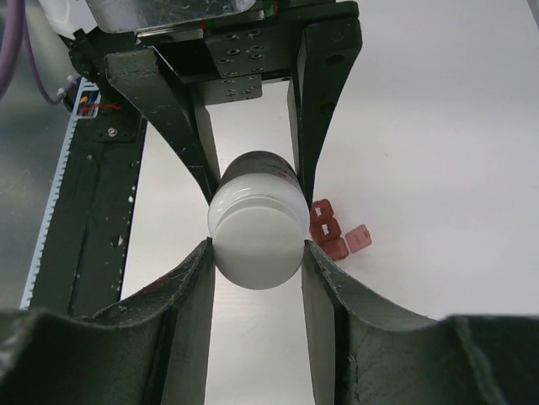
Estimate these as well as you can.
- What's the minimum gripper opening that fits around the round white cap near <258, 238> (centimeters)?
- about 3.8 cm
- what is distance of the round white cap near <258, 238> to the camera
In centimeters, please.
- about 13.7 cm
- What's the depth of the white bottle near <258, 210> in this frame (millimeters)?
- about 134 mm
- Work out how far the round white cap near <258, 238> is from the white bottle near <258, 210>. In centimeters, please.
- about 1.2 cm
